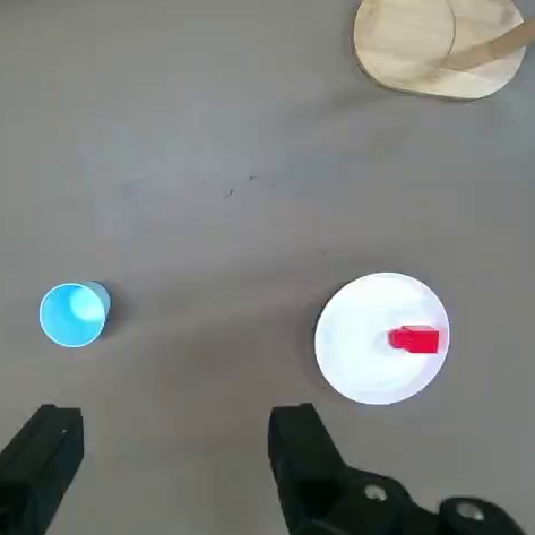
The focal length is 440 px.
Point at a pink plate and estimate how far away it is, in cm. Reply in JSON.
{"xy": [361, 362], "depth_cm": 59.9}
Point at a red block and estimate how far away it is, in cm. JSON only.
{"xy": [415, 338], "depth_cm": 57.4}
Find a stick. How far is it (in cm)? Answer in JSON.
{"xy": [509, 41], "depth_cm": 52.1}
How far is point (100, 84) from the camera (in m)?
0.550
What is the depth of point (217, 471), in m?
0.629
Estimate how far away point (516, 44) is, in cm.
51.3
